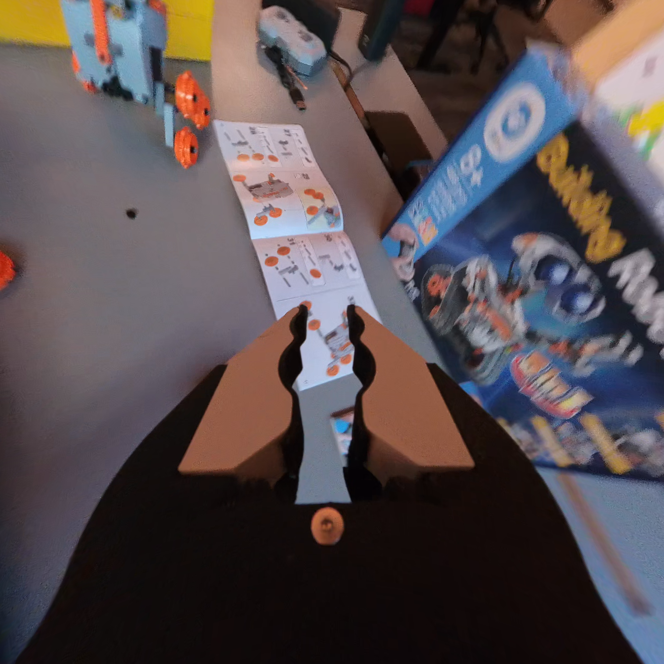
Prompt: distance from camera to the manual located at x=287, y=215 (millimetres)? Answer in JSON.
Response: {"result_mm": 341}

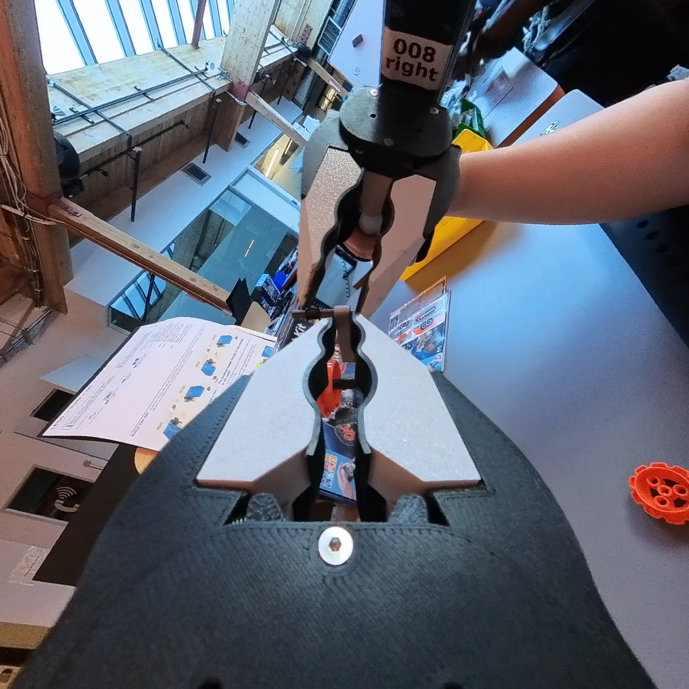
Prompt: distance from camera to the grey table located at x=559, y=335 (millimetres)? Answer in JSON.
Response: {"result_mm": 339}

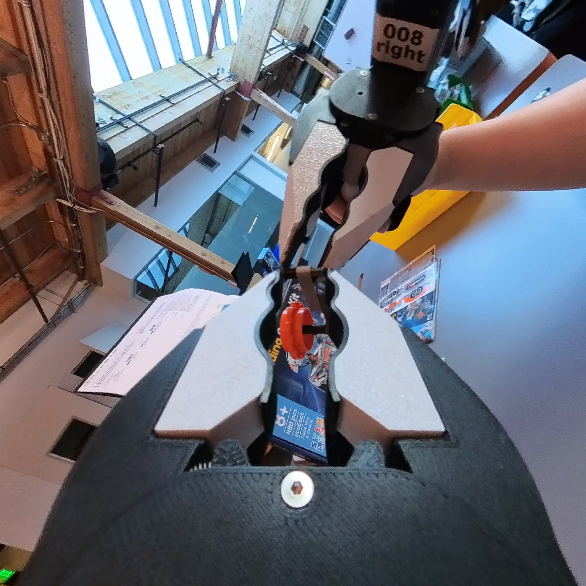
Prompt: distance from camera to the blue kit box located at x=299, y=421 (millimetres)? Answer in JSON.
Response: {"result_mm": 443}

